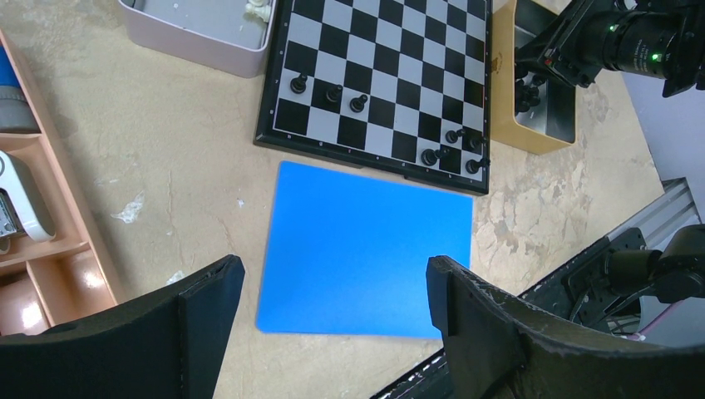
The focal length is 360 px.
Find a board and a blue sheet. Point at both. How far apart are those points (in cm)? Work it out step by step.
Board: at (397, 49), depth ≈ 40.7 cm
Blue sheet: at (361, 229), depth ≈ 36.8 cm
Offset across the image ≈ 20.6 cm
Depth offset = 40.7 − 36.8 = 3.9 cm
Total distance = √(offset across the image² + depth offset²) = √(20.6² + 3.9²) = 21.0 cm
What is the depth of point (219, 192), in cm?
32.2
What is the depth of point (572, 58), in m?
0.412
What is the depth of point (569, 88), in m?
0.492
